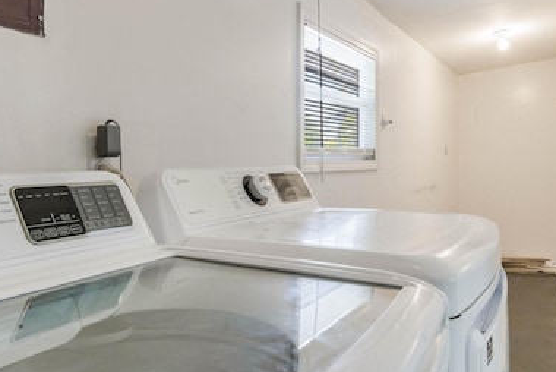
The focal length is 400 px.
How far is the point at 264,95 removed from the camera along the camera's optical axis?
5.43ft

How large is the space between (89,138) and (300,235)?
23.2 inches

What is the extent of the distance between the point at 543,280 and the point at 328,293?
400 cm

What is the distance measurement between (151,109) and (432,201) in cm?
291

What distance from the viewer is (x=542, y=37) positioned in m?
3.15

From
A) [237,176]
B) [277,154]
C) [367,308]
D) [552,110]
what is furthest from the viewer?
[552,110]

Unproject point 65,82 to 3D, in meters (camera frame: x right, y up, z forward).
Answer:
(-0.50, 0.25, 1.07)

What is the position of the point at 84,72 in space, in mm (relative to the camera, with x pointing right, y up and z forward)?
(-471, 286, 1097)

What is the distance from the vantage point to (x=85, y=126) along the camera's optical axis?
1104 mm

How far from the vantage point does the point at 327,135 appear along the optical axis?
2068 millimetres

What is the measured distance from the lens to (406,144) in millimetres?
2975

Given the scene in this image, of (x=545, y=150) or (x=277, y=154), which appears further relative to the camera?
(x=545, y=150)

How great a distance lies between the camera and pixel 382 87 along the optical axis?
103 inches

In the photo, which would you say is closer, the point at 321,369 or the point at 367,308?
the point at 321,369

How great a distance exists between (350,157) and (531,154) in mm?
3066

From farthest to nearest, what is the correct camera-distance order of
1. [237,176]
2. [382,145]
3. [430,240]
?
[382,145] > [237,176] > [430,240]

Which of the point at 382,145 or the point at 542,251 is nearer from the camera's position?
the point at 382,145

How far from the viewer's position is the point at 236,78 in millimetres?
1531

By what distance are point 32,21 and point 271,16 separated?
913mm

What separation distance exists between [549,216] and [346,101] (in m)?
3.24

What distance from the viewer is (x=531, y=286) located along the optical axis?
11.5 ft

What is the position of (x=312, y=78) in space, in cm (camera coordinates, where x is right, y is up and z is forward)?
(18, 52, 195)

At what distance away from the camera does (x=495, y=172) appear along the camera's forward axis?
435 centimetres
